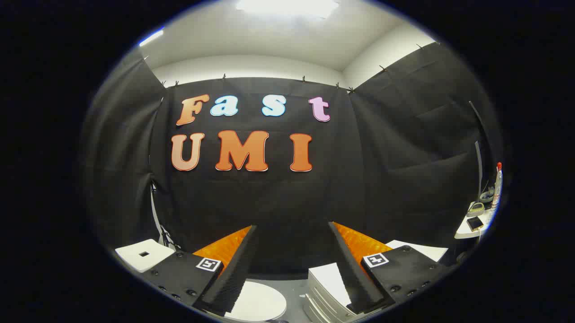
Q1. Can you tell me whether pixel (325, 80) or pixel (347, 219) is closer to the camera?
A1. That would be pixel (347, 219).

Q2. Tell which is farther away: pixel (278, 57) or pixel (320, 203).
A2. I think pixel (278, 57).

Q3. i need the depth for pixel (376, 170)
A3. 99.4 cm.

